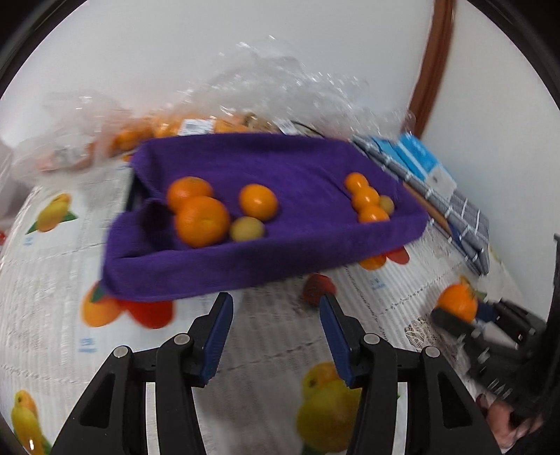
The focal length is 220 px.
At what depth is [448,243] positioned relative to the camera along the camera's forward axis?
0.264 m

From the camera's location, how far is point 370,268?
19.7cm

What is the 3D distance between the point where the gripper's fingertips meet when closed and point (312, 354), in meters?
0.048

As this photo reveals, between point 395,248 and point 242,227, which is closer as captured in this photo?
point 242,227

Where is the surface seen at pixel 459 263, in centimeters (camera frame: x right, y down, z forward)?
(27.7, 3.1, 23.7)

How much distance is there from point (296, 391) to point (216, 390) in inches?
1.97

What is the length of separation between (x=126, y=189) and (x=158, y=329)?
17.9 centimetres

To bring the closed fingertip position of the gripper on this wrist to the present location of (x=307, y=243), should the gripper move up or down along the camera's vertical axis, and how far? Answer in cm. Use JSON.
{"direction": "up", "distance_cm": 3.5}

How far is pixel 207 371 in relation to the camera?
68mm

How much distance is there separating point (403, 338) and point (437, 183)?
326mm

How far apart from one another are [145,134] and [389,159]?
419 mm

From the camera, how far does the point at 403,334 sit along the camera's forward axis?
150 mm

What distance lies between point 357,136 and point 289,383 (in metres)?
0.379

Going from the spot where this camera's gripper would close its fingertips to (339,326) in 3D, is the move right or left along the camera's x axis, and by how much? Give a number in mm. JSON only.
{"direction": "right", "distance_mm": 27}

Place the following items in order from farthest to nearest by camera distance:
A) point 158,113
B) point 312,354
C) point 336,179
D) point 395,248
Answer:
point 158,113
point 336,179
point 395,248
point 312,354

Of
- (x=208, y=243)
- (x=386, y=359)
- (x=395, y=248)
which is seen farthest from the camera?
(x=395, y=248)

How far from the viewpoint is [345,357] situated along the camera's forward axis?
2.80 inches

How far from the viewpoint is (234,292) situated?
6.07 inches

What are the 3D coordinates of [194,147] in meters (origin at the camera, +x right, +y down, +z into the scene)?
(-0.108, -0.127, 0.252)

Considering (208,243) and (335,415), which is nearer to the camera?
(335,415)

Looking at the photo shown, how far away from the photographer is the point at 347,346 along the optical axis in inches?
2.87

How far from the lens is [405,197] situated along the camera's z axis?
0.258 m

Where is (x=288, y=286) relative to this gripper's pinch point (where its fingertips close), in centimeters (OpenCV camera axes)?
(1.0, 0.0, 3.6)

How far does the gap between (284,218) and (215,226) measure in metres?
0.079

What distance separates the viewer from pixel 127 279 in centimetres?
11.2

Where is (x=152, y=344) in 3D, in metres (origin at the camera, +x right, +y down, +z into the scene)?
(-0.081, 0.066, 0.112)
